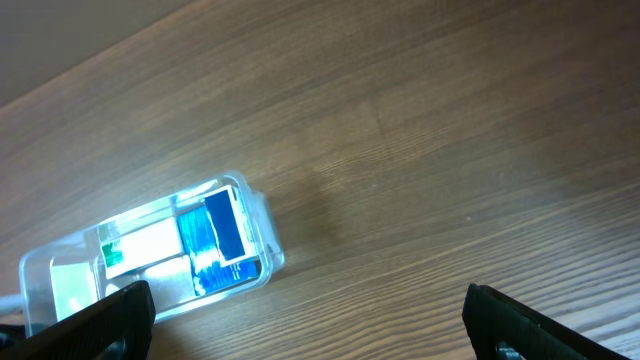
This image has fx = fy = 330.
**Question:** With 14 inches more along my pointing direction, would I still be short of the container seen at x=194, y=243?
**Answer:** nope

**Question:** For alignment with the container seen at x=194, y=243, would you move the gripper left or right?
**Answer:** left

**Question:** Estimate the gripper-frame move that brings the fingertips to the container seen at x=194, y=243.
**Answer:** left: 6.4 inches, down: 7.1 inches and forward: 10.8 inches

